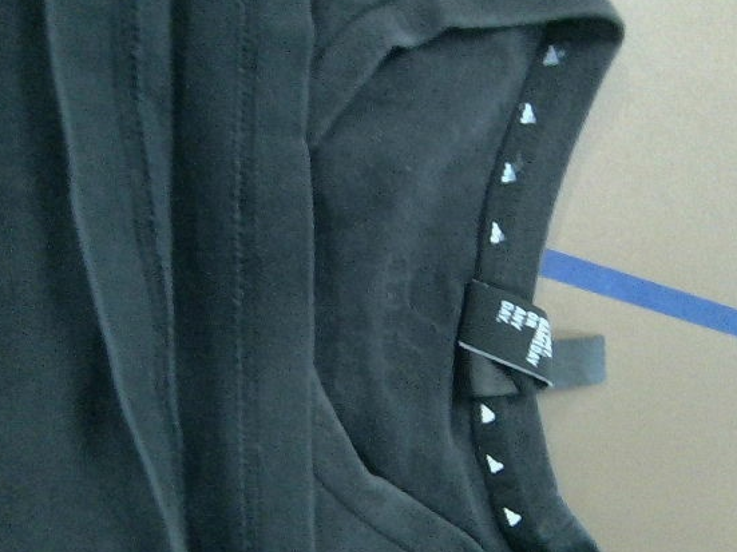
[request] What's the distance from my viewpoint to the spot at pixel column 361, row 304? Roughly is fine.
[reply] 188mm
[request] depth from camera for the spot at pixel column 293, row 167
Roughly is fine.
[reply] 178mm
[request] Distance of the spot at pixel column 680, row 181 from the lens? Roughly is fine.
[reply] 225mm
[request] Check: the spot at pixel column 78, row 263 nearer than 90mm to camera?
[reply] no
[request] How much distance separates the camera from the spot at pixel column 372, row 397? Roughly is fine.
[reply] 191mm
